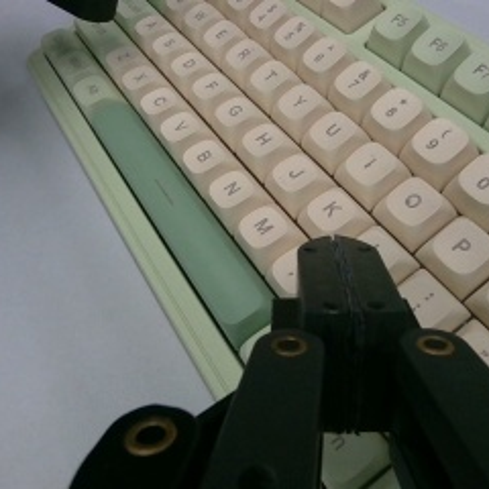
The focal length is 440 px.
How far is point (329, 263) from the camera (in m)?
0.095
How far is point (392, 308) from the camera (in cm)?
7.7
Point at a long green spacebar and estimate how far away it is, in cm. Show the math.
Location: (221, 274)
Endpoints: (159, 231), (203, 202)
Apparent size = √((203 − 159)² + (231 − 202)²) = 53 px
Real size ≈ 1.7 cm
Depth = focal length × real size ÷ apparent size = 440 × 1.7 ÷ 53 = 14.1 cm
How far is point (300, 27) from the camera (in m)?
0.171
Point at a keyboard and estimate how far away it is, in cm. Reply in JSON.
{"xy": [278, 123], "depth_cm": 16.0}
